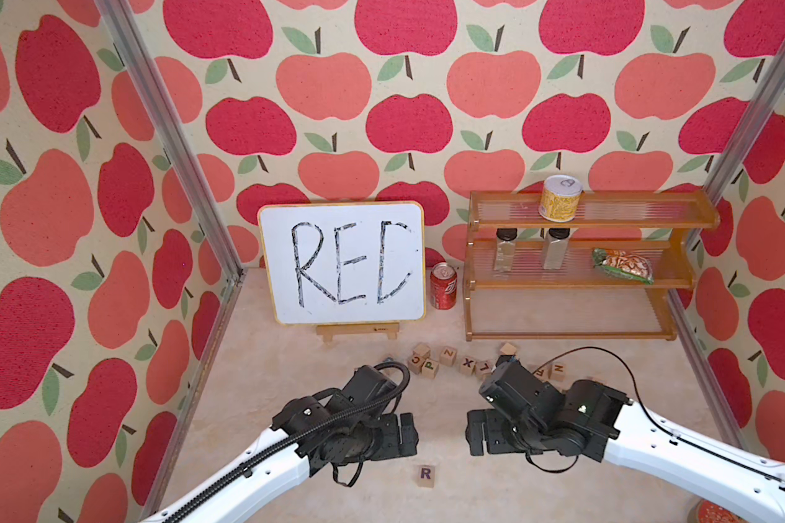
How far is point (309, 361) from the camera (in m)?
1.046
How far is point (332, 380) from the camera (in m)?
1.016
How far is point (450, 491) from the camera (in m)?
0.859
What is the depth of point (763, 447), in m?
0.920
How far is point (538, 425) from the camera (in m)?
0.572
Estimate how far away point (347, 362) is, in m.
1.047
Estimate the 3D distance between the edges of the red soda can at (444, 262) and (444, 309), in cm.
12.2
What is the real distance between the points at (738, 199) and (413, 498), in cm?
93.5
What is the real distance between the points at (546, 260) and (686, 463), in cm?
59.8
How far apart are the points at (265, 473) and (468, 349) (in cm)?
64.5
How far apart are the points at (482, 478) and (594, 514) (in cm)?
21.2
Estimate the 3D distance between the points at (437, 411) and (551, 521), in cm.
30.2
